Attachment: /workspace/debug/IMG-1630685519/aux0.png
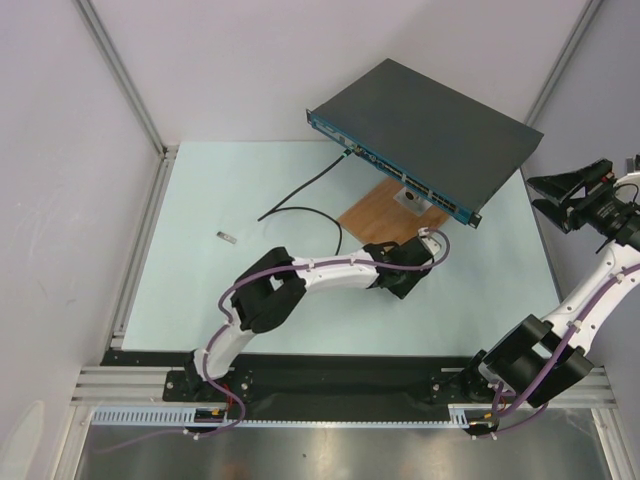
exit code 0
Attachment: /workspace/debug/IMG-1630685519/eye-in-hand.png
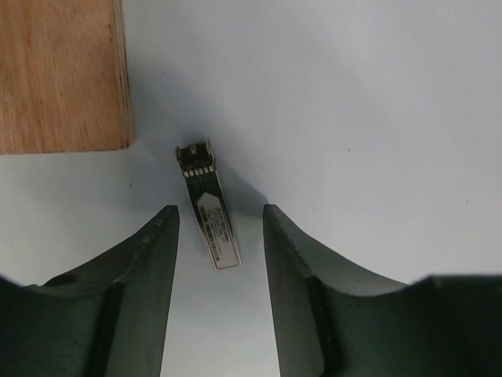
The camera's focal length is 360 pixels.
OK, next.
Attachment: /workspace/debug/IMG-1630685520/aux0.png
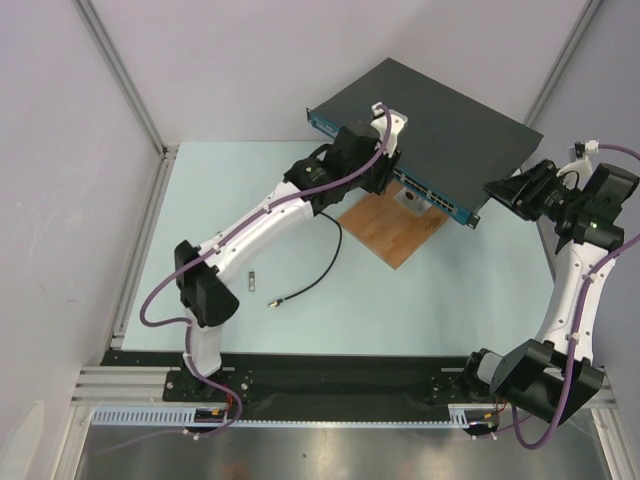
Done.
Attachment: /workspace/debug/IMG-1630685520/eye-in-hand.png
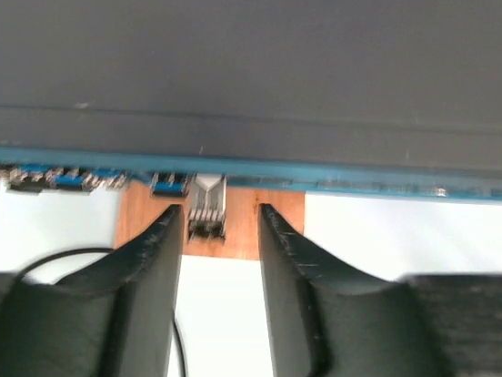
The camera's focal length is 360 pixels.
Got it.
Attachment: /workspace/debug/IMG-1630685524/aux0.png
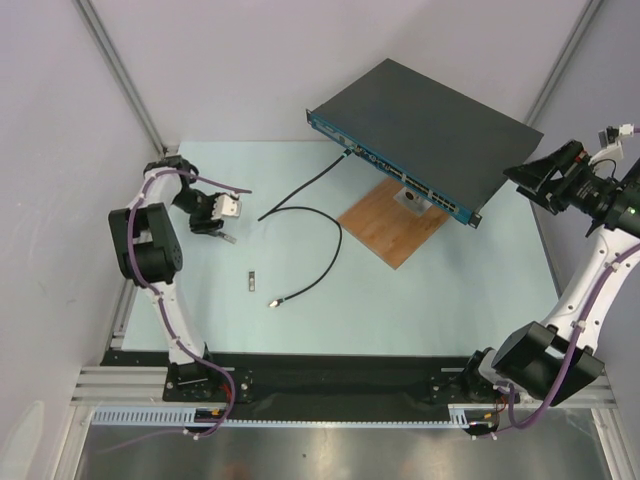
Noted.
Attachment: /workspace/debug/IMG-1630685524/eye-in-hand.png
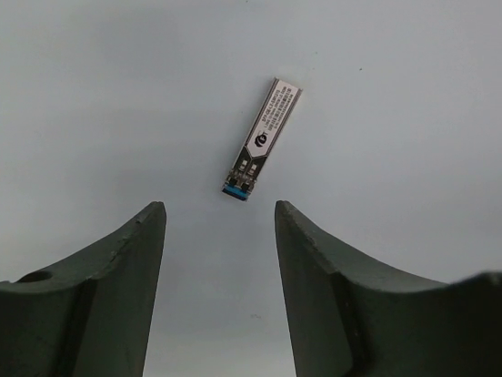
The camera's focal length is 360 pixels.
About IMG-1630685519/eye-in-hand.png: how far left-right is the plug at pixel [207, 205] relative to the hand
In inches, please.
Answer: 0.2 left
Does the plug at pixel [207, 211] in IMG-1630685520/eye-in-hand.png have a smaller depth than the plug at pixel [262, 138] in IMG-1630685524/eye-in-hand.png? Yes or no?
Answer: Yes
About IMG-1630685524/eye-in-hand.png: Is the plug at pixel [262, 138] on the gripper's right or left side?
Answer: right
